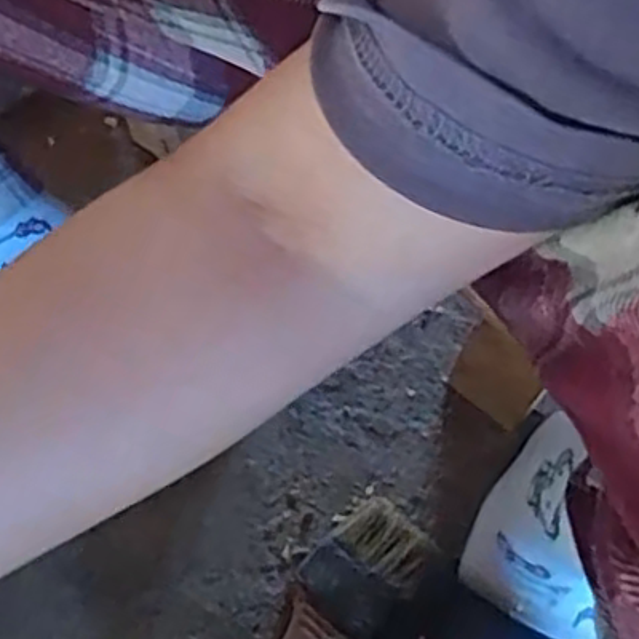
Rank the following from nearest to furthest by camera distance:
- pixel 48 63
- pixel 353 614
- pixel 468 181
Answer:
pixel 468 181, pixel 48 63, pixel 353 614

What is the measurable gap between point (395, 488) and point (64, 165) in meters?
0.313

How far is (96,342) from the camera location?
22.2cm

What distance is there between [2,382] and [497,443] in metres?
0.406

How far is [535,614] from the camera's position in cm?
44.5

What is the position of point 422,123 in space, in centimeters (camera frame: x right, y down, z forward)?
(2.0, -3.9, 19.0)

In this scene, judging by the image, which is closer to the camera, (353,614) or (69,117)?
(353,614)

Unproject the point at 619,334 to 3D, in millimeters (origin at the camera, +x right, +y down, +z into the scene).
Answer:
(59, 3, 187)

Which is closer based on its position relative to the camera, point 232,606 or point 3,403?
point 3,403

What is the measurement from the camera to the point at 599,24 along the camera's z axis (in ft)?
0.545

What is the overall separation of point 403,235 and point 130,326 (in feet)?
0.223

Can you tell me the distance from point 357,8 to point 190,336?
0.266ft

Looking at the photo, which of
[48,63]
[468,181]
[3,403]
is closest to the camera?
[468,181]

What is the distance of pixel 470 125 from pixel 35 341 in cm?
11.4

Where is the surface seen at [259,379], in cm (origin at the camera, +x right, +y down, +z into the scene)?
(-1.5, 1.5, 23.0)

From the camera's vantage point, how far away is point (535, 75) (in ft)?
0.572

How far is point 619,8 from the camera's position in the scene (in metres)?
0.163

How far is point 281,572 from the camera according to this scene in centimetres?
53.2

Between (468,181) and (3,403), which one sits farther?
(3,403)

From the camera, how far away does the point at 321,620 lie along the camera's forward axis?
510 mm

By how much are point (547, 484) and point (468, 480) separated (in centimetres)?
15.1

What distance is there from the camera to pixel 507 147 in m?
0.184

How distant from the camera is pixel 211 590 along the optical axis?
53.0cm
